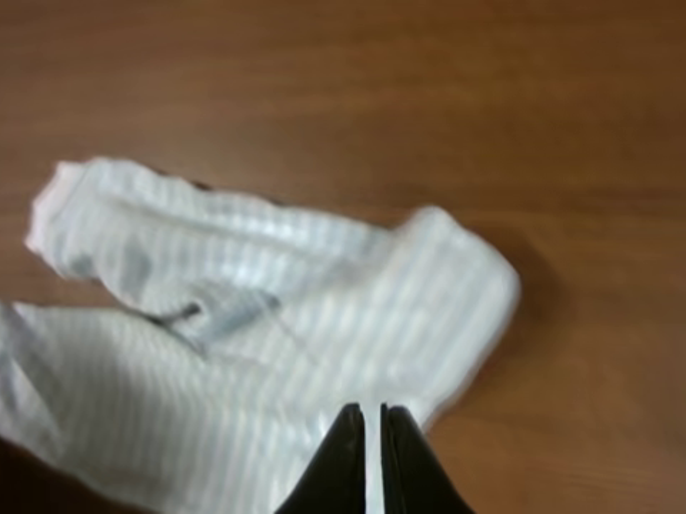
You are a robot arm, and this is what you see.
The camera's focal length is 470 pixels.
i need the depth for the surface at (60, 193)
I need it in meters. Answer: 0.307 m
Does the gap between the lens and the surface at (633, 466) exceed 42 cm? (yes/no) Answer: No
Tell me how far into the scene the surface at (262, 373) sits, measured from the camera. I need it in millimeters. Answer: 248 mm
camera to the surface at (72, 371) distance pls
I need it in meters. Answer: 0.290 m
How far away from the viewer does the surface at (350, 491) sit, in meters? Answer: 0.060 m
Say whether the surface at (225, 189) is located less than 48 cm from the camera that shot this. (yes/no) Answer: Yes
